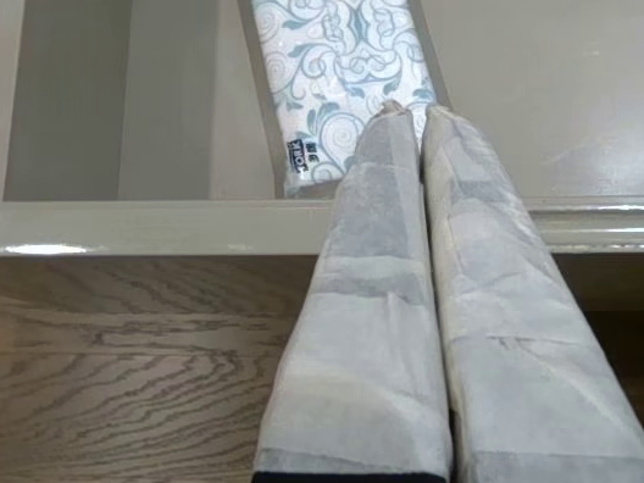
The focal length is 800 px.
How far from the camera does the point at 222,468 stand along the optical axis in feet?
2.87

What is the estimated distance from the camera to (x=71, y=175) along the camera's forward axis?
1.468 ft

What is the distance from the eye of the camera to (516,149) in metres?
0.51

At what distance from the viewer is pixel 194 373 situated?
35.23 inches

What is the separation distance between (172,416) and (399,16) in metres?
0.56

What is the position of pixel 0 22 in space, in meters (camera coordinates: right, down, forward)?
(-0.155, -0.107, 0.383)

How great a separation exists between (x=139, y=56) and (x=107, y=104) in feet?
0.18

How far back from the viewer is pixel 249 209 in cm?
29.8

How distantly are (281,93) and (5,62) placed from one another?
16.5cm

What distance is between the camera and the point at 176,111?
0.53m

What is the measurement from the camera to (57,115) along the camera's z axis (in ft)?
1.40

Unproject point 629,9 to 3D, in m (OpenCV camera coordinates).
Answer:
(0.206, -0.156, 0.515)

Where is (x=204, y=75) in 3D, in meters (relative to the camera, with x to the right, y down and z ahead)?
(-0.078, -0.113, 0.532)

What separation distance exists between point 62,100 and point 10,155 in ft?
0.23

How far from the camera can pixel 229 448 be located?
87.7 centimetres

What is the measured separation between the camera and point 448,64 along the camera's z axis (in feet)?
1.71

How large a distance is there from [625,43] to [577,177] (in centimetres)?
9.9
